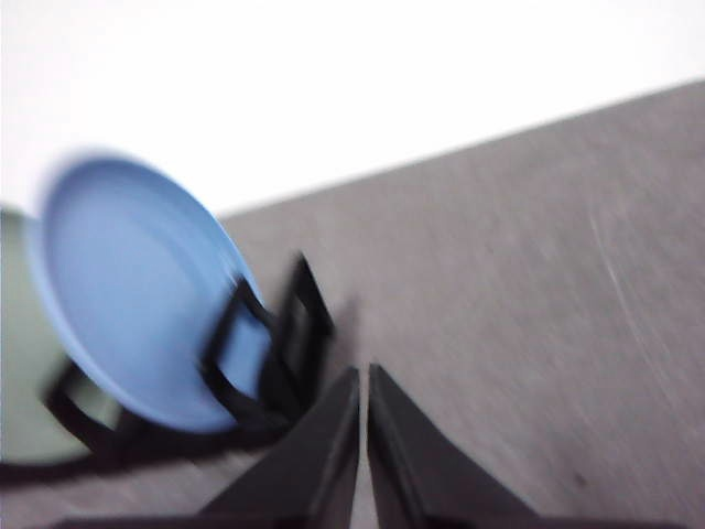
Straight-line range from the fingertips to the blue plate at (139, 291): 27.3 cm.
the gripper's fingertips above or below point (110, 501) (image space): Above.
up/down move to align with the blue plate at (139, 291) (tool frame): Down: 7.2 cm.
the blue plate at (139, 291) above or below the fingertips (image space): Above.
